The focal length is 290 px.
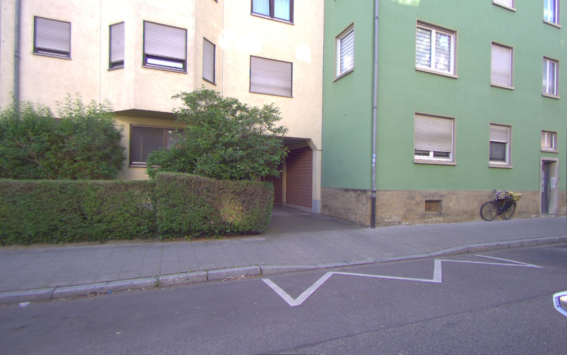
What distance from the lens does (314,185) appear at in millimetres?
11758

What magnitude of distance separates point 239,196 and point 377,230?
4.22m

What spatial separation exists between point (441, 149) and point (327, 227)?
5.24 meters

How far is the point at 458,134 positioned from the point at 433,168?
1714 millimetres

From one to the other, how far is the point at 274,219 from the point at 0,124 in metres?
7.28

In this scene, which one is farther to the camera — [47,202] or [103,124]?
[103,124]

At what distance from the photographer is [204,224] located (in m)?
6.72

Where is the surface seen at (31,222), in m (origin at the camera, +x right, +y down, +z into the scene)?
(-5.03, 0.81, 5.75)

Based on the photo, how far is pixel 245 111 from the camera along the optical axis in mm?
7756

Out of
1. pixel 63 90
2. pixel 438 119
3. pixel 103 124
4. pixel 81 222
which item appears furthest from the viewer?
pixel 438 119

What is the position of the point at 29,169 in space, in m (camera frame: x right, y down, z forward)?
(-5.87, -0.21, 6.66)

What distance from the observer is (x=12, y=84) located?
313 inches

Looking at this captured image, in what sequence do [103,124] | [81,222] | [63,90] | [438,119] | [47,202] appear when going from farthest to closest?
1. [438,119]
2. [63,90]
3. [103,124]
4. [81,222]
5. [47,202]

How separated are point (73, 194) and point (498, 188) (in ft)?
45.4

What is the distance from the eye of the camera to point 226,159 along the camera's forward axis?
7196mm

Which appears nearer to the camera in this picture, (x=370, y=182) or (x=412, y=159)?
(x=370, y=182)

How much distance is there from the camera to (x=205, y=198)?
6.66 metres

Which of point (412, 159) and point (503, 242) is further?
point (412, 159)

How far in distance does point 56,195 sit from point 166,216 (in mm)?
2088

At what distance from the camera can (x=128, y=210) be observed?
6327mm

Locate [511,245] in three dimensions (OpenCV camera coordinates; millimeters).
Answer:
(5905, 1658, 7590)

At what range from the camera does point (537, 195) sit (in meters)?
12.8

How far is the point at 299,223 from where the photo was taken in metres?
9.10
